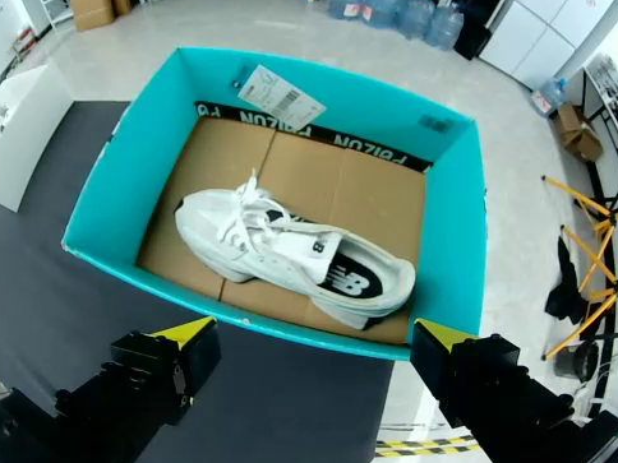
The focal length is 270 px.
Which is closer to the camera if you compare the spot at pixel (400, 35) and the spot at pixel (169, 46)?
The spot at pixel (169, 46)
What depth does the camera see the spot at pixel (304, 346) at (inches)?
Around 12.7 inches
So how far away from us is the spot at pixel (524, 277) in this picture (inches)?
Around 46.9 inches
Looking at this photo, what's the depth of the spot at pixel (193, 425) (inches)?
Around 10.8 inches
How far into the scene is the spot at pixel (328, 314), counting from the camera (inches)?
Around 12.7 inches
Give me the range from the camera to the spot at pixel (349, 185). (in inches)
Around 15.5 inches
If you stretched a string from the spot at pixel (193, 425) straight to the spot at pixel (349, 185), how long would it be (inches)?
Around 16.4 inches
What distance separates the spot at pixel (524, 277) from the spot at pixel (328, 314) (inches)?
Around 59.4 inches
